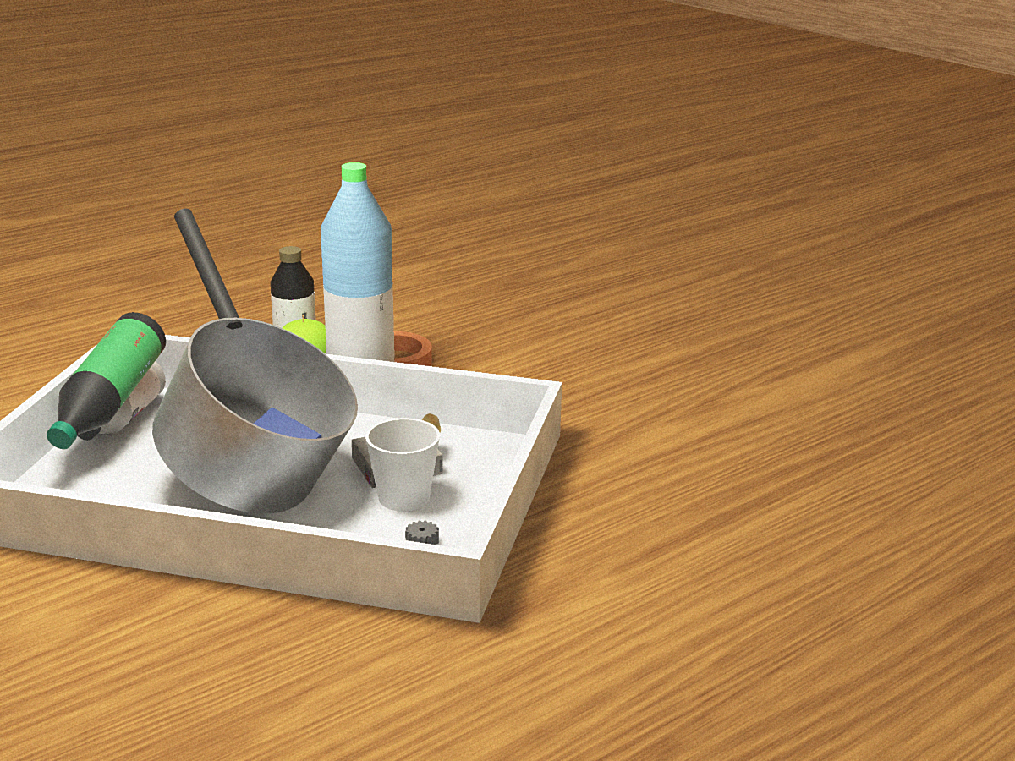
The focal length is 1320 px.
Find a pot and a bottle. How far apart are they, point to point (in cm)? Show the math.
Pot: pixel (249, 388), depth ≈ 156.6 cm
Bottle: pixel (106, 377), depth ≈ 152.6 cm
Offset in the image plane ≈ 15.8 cm
Depth offset = 156.6 - 152.6 = 4.0 cm
Straight-line distance = √(offset in the image plane² + depth offset²) = √(15.8² + 4.0²) = 16.3 cm
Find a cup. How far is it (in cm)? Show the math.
Pixel: (403, 470)
Opposite edges: (402, 418), (402, 511)
Span in the image = 511 - 418 = 93 px
Actual span ≈ 10.7 cm
Depth = focal length × actual span / span in the image = 1320 × 10.7 / 93 = 151.9 cm
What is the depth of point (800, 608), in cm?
133.0
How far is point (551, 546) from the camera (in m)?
1.424
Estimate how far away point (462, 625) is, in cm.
129.6
